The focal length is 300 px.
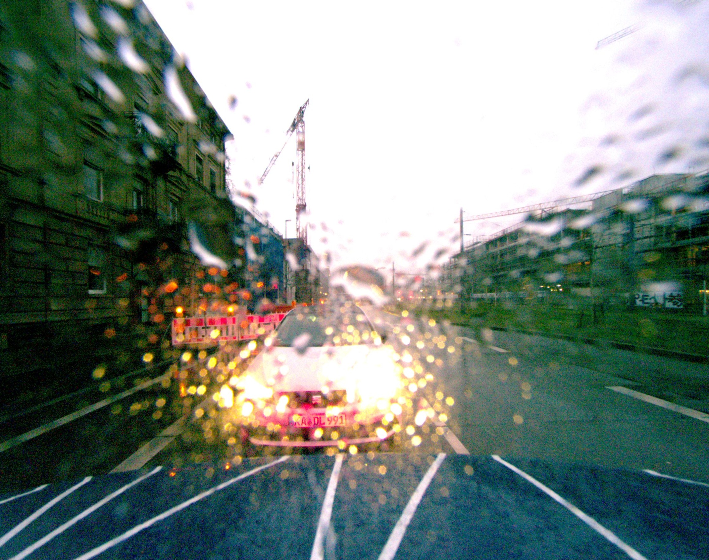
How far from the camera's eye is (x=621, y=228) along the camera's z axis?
53.4 metres

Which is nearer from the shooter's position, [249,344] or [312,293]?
[249,344]

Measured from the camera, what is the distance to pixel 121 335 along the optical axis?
470 inches

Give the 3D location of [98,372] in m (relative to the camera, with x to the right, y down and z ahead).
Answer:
(-6.16, 2.23, 6.82)

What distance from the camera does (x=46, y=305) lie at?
9066 mm

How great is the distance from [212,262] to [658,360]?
22.3 m

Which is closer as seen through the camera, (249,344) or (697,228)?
(249,344)

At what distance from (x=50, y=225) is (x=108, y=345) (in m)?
4.18

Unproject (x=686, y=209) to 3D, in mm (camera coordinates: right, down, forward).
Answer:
(49021, -10115, 47833)

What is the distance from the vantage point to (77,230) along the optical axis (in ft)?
34.0

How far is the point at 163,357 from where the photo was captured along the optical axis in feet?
31.0

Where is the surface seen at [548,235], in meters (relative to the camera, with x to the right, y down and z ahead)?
(44.36, -9.79, 72.17)

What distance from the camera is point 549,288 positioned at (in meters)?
71.3

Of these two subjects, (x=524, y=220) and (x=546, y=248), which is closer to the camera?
(x=546, y=248)

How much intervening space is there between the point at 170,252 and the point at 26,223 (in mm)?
6543

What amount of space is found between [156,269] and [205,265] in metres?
5.29

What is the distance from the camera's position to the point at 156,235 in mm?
14945

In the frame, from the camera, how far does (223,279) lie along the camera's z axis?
75.5ft

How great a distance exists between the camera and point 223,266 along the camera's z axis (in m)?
23.2

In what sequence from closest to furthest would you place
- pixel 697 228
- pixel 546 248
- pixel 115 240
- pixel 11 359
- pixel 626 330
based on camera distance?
pixel 11 359
pixel 115 240
pixel 626 330
pixel 697 228
pixel 546 248

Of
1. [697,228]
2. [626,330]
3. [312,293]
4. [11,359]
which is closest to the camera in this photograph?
[11,359]

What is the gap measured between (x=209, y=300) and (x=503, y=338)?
18316 mm

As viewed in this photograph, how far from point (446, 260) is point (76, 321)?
30.3m
